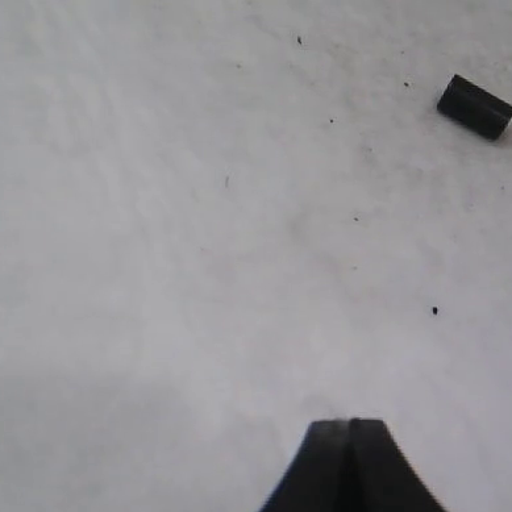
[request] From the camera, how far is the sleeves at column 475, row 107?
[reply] approx. 30.4cm
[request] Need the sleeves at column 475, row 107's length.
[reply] approx. 3.3cm
